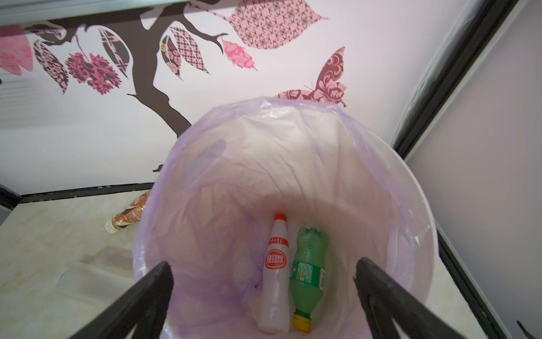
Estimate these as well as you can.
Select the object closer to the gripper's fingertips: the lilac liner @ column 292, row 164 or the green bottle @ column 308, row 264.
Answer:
The lilac liner
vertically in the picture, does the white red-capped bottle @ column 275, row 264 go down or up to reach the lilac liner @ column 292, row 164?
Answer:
Up
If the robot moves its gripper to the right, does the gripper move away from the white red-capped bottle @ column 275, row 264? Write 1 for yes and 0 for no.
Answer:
0
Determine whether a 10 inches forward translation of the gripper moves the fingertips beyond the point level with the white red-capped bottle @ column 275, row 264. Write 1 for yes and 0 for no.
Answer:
1
